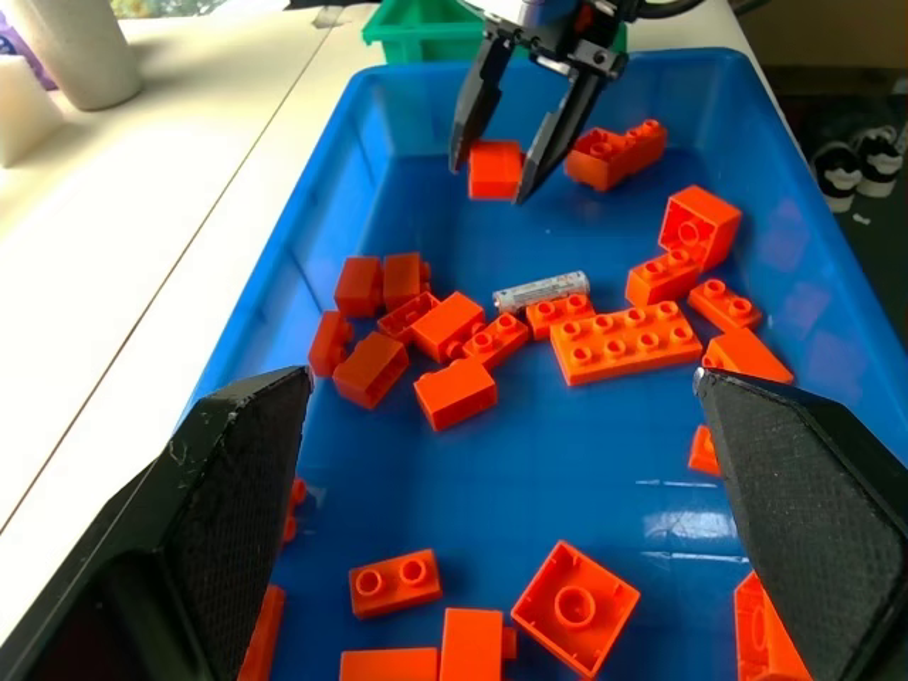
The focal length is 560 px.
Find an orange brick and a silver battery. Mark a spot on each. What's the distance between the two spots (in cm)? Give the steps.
Orange brick: at (392, 585), depth ≈ 18.5 cm
Silver battery: at (512, 298), depth ≈ 25.8 cm
Gap in the image plane ≈ 11.2 cm
Depth gap = 25.8 - 18.5 = 7.3 cm
Distance = sqrt(gap in the image plane^2 + depth gap^2) = sqrt(11.2^2 + 7.3^2) = 13.4 cm
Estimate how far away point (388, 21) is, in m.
0.37
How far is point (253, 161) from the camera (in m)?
0.40
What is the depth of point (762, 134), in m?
0.26
